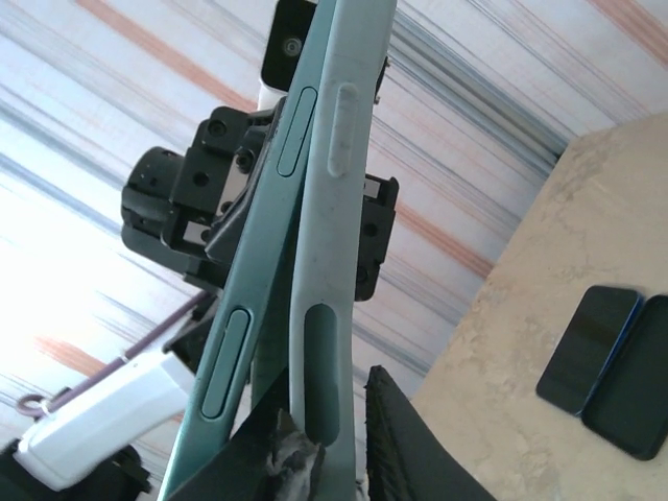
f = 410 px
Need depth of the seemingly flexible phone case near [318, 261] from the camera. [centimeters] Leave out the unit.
7.0
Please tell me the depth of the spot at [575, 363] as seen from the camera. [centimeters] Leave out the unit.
44.2
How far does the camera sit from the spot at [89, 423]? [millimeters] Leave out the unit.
320
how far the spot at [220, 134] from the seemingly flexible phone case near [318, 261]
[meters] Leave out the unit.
0.133
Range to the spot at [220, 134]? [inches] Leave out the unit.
7.2
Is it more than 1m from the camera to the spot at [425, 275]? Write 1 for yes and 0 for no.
0
